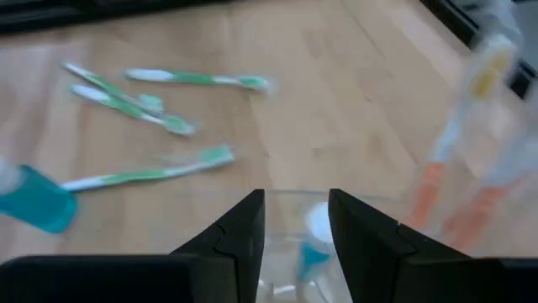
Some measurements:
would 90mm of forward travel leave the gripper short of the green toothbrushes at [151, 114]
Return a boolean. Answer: True
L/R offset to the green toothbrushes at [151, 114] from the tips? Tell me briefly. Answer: 145mm to the left.
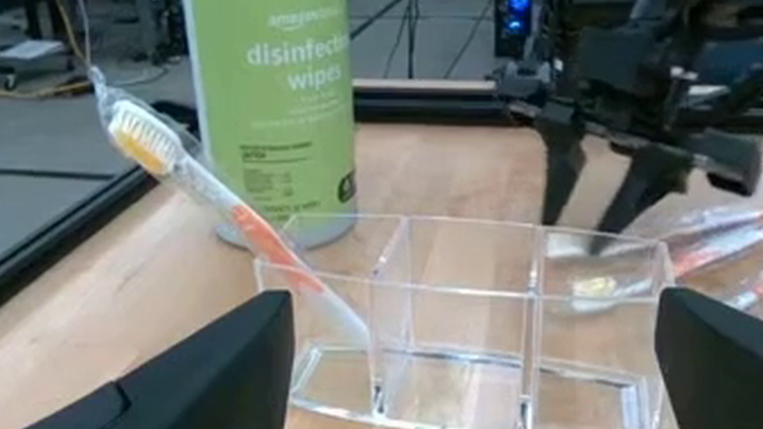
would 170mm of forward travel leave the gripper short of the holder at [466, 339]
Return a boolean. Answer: True
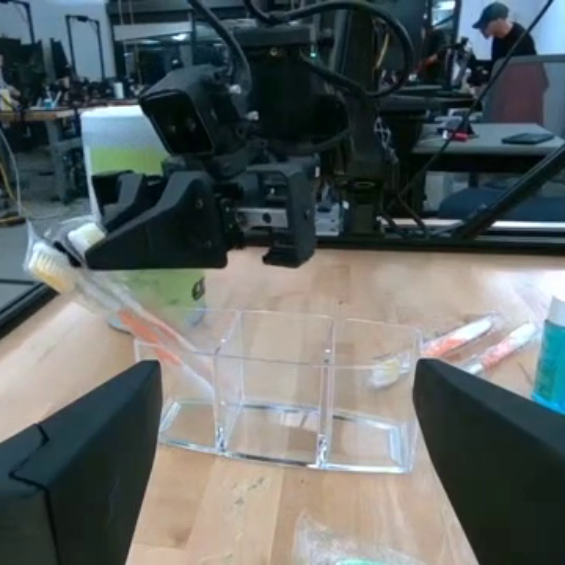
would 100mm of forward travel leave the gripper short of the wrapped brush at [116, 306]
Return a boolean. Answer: True
